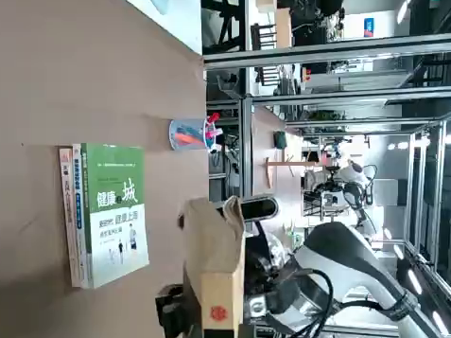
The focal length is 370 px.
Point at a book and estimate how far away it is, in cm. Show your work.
Location: (115, 244)
Edge pixels: (110, 145), (117, 278)
Apparent span = sqrt((117 - 110)**2 + (278 - 145)**2) = 133 px
True span ~ 23.6 cm
Depth = focal length * true span / apparent span = 370 * 23.6 / 133 = 65.7 cm
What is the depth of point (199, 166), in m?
1.168
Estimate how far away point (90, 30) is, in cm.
64.3
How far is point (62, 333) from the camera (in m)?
0.596
